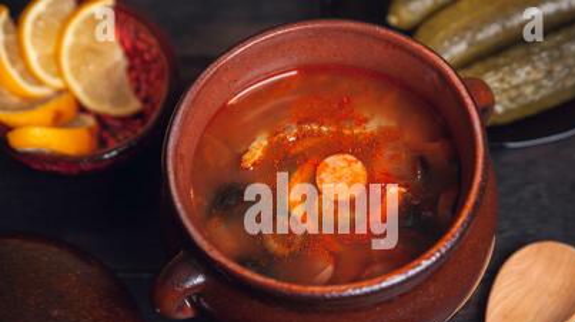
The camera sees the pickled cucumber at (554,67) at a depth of 84.5 cm.
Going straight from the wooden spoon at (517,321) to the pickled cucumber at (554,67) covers 17.5 cm.
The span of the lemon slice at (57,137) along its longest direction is 5.6 cm.
